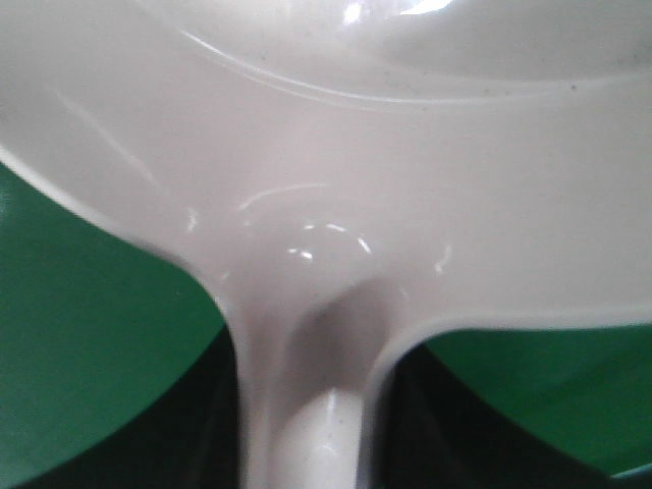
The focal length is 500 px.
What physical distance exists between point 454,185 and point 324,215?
1.26 inches

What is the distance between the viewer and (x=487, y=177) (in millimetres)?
119

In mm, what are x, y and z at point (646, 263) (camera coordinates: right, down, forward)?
(77, 9, 116)

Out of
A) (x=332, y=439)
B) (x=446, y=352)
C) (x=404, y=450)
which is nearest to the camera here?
(x=404, y=450)

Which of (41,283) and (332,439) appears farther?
(41,283)

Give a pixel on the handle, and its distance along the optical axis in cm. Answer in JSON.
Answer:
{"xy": [307, 429], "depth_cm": 10.5}

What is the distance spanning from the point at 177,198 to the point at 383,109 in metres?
0.059

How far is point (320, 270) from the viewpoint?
110 mm

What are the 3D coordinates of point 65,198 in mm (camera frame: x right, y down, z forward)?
(-75, -7, 155)

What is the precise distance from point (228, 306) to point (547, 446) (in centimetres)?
6.8

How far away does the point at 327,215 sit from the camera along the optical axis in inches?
4.65

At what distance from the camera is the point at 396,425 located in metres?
0.073

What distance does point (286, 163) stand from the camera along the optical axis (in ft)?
0.416

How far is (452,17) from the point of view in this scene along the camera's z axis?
0.113 metres

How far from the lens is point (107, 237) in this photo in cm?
19.7

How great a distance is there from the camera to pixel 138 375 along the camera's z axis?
0.787 feet

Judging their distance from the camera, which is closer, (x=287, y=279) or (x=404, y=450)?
(x=404, y=450)

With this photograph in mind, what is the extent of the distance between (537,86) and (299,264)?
0.069 meters
